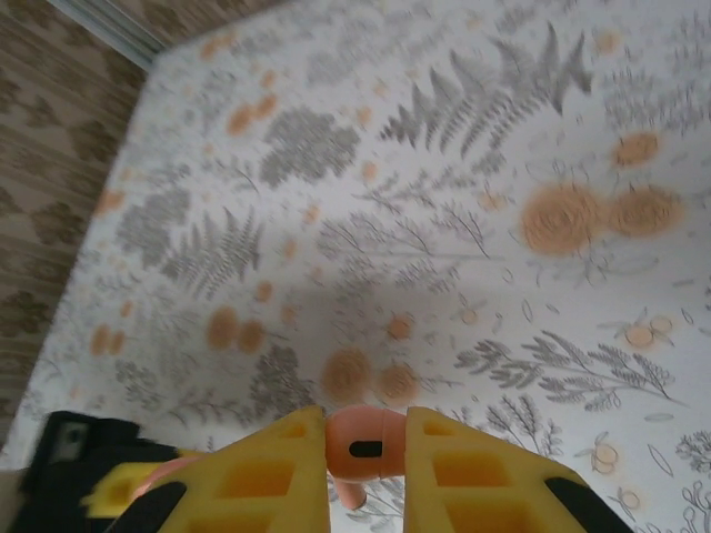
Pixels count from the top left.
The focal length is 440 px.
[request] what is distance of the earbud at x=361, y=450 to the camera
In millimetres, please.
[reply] 83 millimetres
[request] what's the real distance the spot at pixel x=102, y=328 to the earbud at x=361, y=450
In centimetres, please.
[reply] 53 centimetres
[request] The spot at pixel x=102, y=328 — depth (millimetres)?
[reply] 513 millimetres
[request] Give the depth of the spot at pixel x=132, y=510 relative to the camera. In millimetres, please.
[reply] 57 millimetres
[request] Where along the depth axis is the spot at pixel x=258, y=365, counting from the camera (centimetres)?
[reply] 35 centimetres
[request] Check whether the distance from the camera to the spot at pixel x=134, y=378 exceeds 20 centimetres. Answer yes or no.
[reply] Yes
